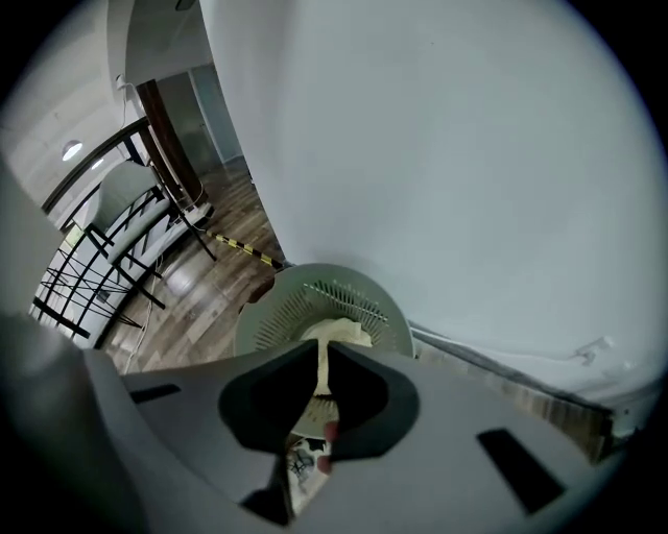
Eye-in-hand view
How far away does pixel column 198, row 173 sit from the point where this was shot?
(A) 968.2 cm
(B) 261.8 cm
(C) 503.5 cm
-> (B)
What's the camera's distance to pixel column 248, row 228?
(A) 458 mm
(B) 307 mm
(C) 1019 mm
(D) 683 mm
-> (C)
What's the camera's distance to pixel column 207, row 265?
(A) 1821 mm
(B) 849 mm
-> (B)
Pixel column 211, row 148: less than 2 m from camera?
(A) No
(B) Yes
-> (A)
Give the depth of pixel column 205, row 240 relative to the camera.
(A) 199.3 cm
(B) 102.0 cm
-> (B)
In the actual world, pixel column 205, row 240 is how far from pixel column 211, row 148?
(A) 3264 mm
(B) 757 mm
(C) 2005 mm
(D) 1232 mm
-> (A)
